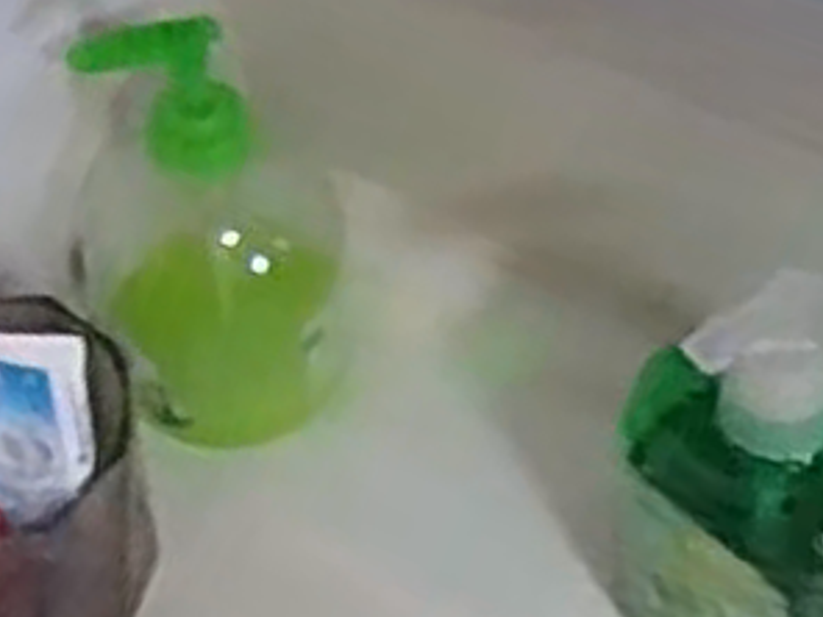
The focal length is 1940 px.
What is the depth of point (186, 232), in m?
0.557
